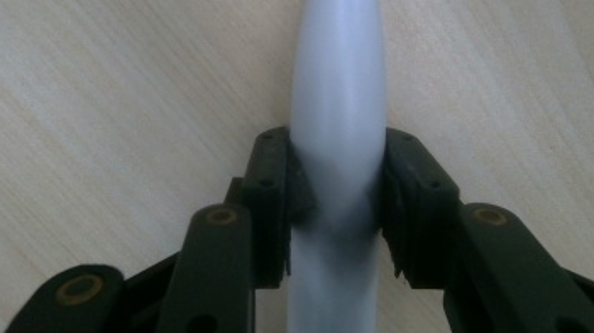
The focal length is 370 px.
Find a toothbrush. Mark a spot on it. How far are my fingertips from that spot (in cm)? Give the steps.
Where the fingertips would meet: pixel (327, 153), depth ~ 11.2 cm
Toothbrush: pixel (337, 124), depth ~ 8.4 cm
Ahead = object depth - fingertip depth = 8.4 - 11.2 = -2.8 cm
Right of the fingertips ~ 0.0 cm
Down from the fingertips ~ -0.8 cm
Straight-line distance = sqrt(ahead**2 + right**2 + down**2) = sqrt((-2.8)**2 + 0.0**2 + (-0.8)**2) = 2.9 cm
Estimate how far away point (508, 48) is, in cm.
10.9
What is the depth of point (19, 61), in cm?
10.8
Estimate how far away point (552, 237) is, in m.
0.122
